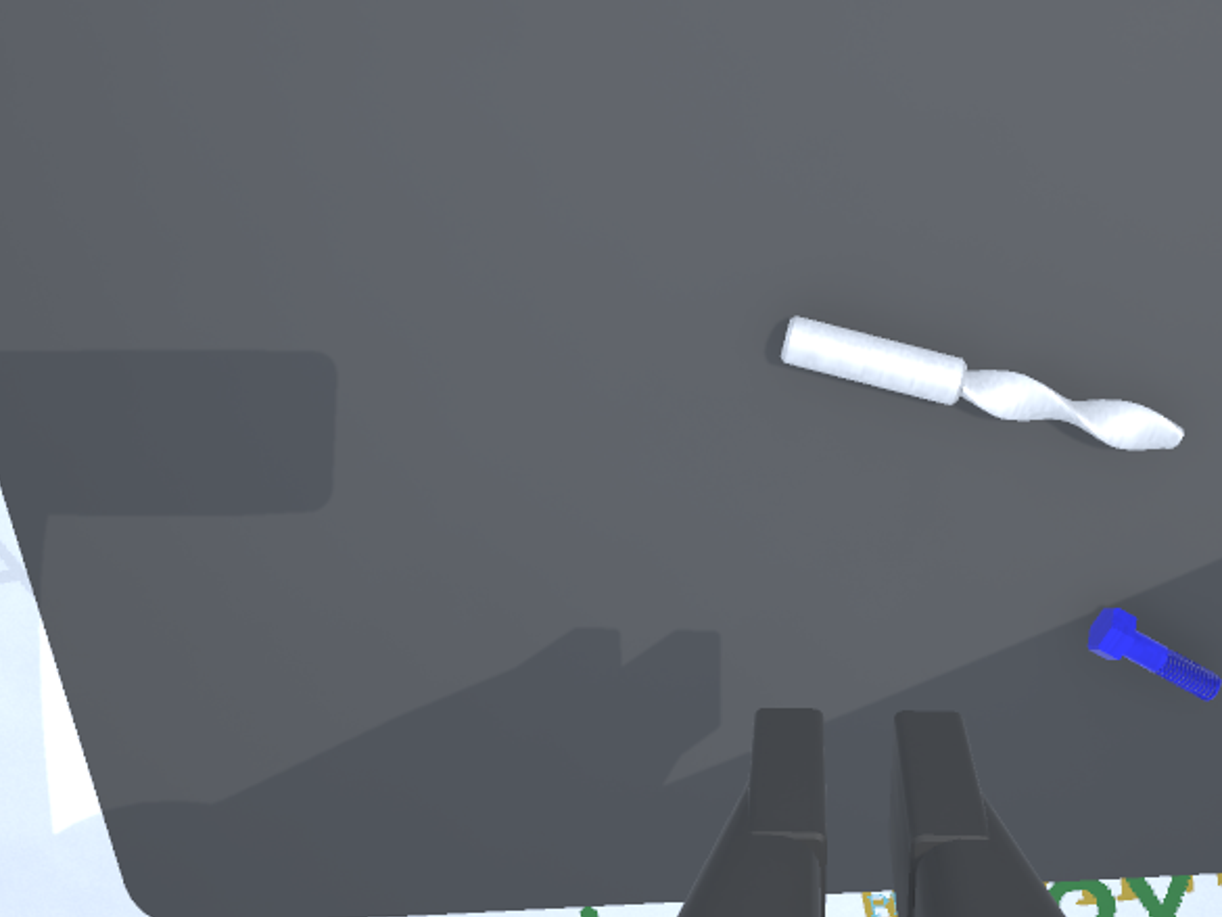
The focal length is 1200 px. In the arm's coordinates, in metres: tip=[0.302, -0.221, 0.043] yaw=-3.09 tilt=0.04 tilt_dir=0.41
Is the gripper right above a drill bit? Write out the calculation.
Drill bit: pixel (976, 385)
Where the gripper would land: (855, 539)
Offset right in the picture ≈ 0.022 m
Offset up in the picture ≈ 0.034 m
Picture right, in the arm's axes = (cos(yaw), sin(yaw)) = (cos(-3.09), sin(-3.09)) = (-0.999, -0.052)
Picture up, in the arm's axes = (-sin(yaw), cos(yaw)) = (0.052, -0.999)
Move = offset right * picture right + offset up * picture up = 0.022 * (-0.999, -0.052) + 0.034 * (0.052, -0.999) = (-0.020, -0.035) m
Goal = tip + move = (0.302, -0.221) + (-0.020, -0.035) = (0.282, -0.256) m
Length of the move = sqrt((-0.020)^2 + (-0.035)^2) = 0.040 m
Lined up (within 0.02 m)? 0.040 >= 0.02, so no
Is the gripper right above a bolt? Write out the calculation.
Bolt: pixel (1147, 652)
Where the gripper would land: (855, 539)
Offset right in the picture ≈ 0.059 m
Offset up in the picture ≈ -0.020 m
Picture right, in the arm's axes = (cos(yaw), sin(yaw)) = (cos(-3.09), sin(-3.09)) = (-0.999, -0.052)
Picture up, in the arm's axes = (-sin(yaw), cos(yaw)) = (0.052, -0.999)
Move = offset right * picture right + offset up * picture up = 0.059 * (-0.999, -0.052) + (-0.020) * (0.052, -0.999) = (-0.060, 0.017) m
Goal = tip + move = (0.302, -0.221) + (-0.060, 0.017) = (0.242, -0.204) m
Length of the move = sqrt((-0.060)^2 + 0.017^2) = 0.062 m
Lined up (within 0.02 m)? 0.062 >= 0.02, so no
